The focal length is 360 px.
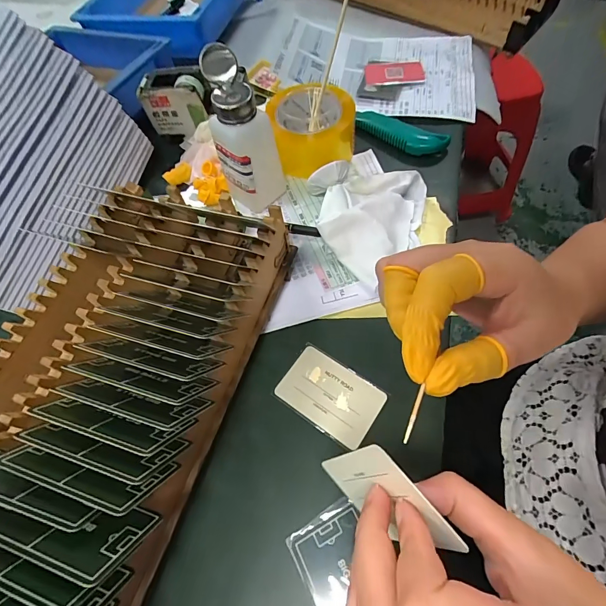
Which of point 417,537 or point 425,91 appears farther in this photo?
point 425,91

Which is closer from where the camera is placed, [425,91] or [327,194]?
[327,194]

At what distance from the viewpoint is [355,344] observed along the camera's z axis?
33.3 centimetres

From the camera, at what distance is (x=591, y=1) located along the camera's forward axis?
1.64 metres

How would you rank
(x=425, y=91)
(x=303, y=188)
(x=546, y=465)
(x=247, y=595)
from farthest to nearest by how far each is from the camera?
(x=425, y=91)
(x=303, y=188)
(x=546, y=465)
(x=247, y=595)

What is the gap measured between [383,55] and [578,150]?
116.0 cm

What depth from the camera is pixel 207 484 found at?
0.29 metres

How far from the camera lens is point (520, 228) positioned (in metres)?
1.23

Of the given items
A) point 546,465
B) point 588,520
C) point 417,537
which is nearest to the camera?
point 417,537

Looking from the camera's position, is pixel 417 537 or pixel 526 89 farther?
pixel 526 89

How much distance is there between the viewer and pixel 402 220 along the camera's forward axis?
390 millimetres

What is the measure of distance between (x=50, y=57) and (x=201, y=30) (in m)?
0.25

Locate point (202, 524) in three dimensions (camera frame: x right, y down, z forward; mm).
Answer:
(-75, 167, 282)

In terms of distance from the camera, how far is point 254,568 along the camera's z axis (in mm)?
264

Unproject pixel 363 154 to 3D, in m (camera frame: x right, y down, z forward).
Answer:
(0.079, -0.190, 0.451)

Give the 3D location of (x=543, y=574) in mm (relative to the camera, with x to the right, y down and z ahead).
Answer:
(96, 107, 142)

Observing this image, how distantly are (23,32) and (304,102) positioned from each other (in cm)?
27.9

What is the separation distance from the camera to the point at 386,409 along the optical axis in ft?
0.99

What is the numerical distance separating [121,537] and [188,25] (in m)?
0.60

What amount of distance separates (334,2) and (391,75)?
0.897 ft

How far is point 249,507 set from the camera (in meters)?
0.28

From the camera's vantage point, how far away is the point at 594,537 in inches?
11.22

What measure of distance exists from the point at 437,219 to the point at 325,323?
0.18 metres
